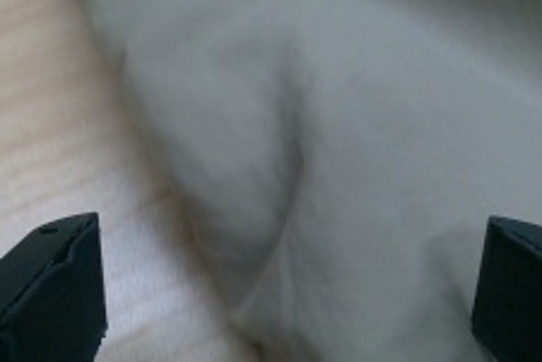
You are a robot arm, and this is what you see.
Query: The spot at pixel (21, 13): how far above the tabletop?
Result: 0.0cm.
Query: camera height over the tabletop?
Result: 11.9cm.
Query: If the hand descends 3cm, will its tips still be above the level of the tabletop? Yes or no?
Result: No.
